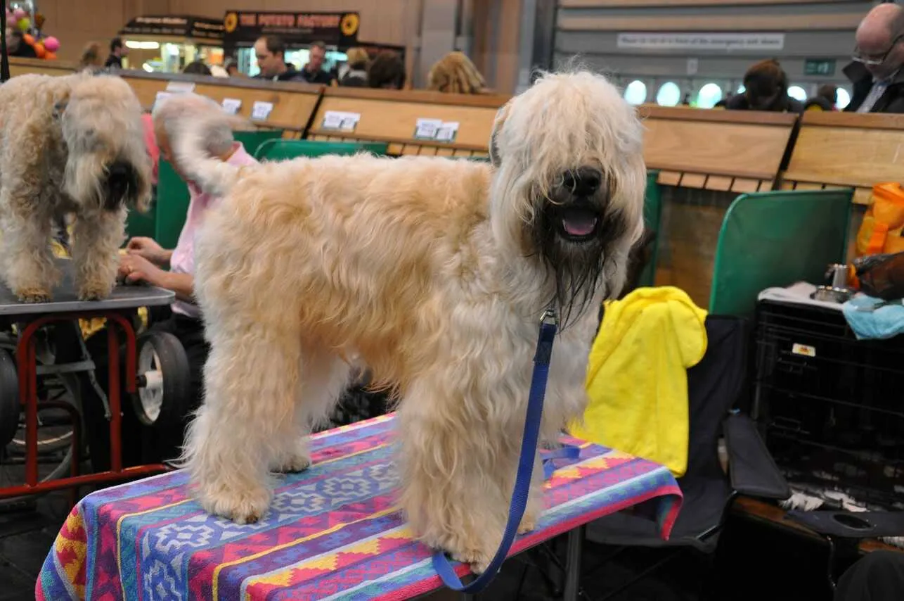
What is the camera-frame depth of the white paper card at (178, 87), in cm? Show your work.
Opposite edges: (166, 86), (194, 88)
Real size across the line of sight ~ 20.3 cm
Size in the image = sqrt((194 - 166)**2 + (88 - 86)**2) = 28 px
Focal length ~ 890 px
Depth = focal length * real size / size in the image = 890 * 20.3 / 28 = 645.2 cm
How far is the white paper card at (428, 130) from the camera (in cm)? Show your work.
Opposite edges: (414, 126), (441, 126)
Real size across the line of sight ~ 15.8 cm
Size in the image = 441 - 414 = 27 px
Depth = focal length * real size / size in the image = 890 * 15.8 / 27 = 520.8 cm
